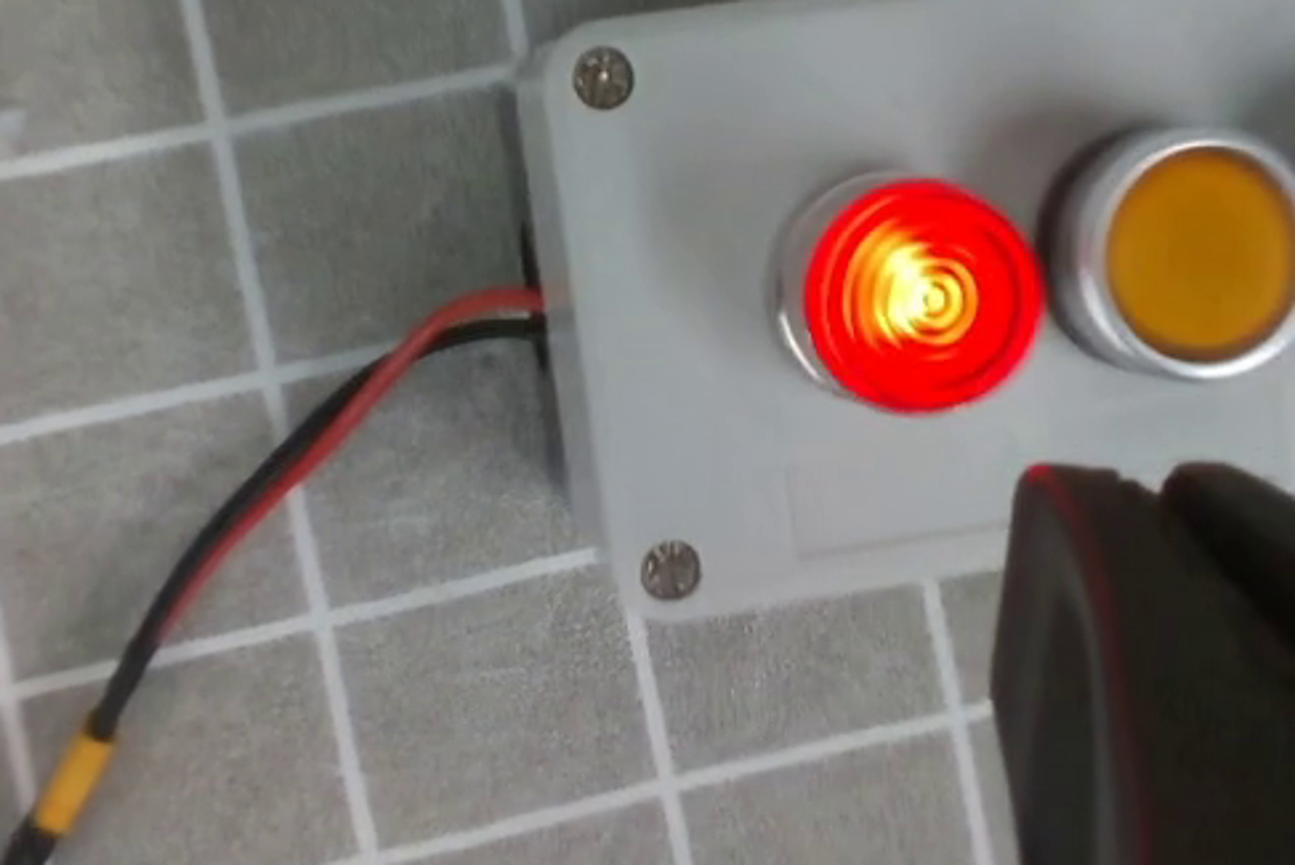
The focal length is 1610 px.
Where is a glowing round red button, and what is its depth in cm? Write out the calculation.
Location: (918, 291)
Edge pixels: (837, 216), (1002, 382)
Size in pixels = sqrt((1002 - 837)**2 + (382 - 216)**2) = 234 px
Actual size ~ 2.4 cm
Depth = focal length * actual size / size in pixels = 1610 * 2.4 / 234 = 16.5 cm
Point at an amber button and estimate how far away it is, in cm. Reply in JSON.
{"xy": [1205, 251], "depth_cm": 17.8}
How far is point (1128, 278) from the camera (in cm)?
17.8
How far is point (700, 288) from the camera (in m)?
0.18
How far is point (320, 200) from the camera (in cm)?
24.5
